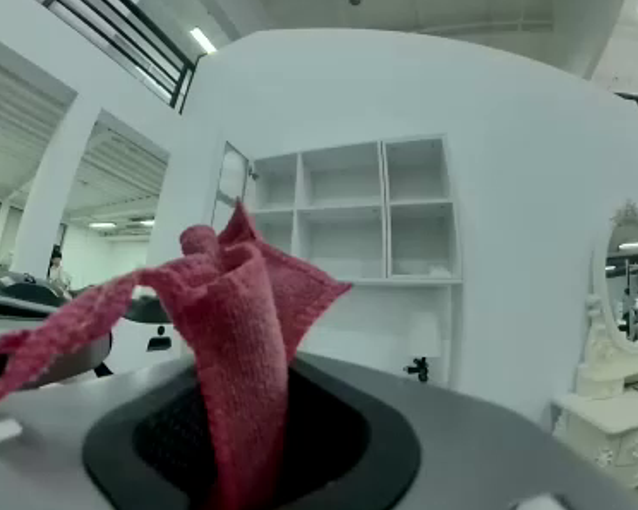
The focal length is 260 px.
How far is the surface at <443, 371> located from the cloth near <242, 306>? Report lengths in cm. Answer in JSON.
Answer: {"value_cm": 128.1}
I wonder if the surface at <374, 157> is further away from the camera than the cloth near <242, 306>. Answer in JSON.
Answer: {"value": true}
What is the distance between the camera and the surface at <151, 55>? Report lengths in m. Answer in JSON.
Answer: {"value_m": 1.941}
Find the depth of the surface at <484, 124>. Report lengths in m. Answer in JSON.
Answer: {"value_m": 1.224}
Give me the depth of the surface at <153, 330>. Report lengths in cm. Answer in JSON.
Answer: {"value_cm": 111.7}
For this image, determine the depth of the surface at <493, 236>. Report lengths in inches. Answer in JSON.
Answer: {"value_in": 44.7}
